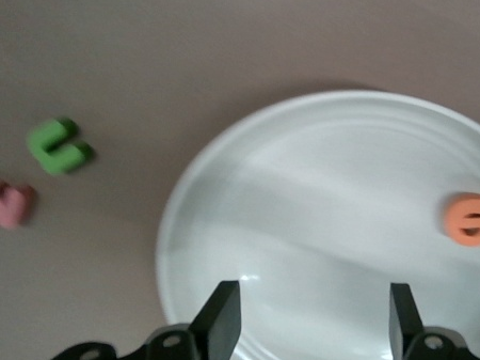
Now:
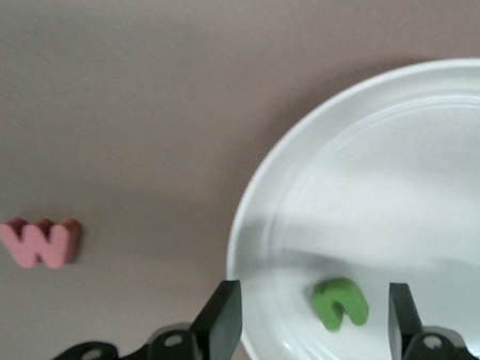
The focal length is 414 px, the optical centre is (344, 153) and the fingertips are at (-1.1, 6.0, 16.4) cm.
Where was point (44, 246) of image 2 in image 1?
[1, 208]
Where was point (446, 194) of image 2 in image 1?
[367, 203]
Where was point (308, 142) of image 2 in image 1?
[258, 131]
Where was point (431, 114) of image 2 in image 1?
[364, 132]
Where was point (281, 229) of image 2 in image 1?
[221, 200]
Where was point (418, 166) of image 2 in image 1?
[348, 173]
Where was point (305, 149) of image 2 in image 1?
[257, 136]
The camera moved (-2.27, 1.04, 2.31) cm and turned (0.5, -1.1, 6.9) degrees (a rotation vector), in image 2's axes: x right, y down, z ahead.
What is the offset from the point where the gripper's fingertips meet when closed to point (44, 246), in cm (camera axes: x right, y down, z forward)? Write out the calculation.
Same point in image 1: (1, 208)
Lens distortion: too large to triangulate
Depth by eye ≈ 20.2 cm
Right of the camera ≈ -14.8 cm
Down from the camera ≈ 4.6 cm
Offset = (right, down, depth) − fingertips = (-14.8, 4.6, 20.2) − (-1.1, 6.0, 16.4) = (-13.7, -1.4, 3.8) cm
Between the fingers? no
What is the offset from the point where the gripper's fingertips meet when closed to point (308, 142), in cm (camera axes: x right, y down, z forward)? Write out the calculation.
Same point in image 1: (258, 131)
Lens distortion: small
With the camera's turn undone = (258, 131) rotated by (-0.5, 1.1, -6.9) degrees = (264, 145)
Parallax in x = 264 − 308 = -44 px
Pixels from centre = 264 − 344 = -80 px
Depth = (focal length × move right − pixels from centre × move ahead) ÷ parallax = (414 × (-2.27) − (-80) × 2.31) ÷ (-44) = (-939.78 − (-184.8)) ÷ (-44) = -754.98 ÷ (-44) = 17.2 cm
Right of the camera = (x − centre x) × depth ÷ focal length = (308 − 344) × 17.2 ÷ 414 = -1.5 cm
Down from the camera = (y − centre y) × depth ÷ focal length = (142 − 153) × 17.2 ÷ 414 = -0.5 cm
Offset = (right, down, depth) − fingertips = (-1.5, -0.5, 17.2) − (-1.1, 6.0, 16.4) = (-0.4, -6.5, 0.8) cm
Between the fingers? no
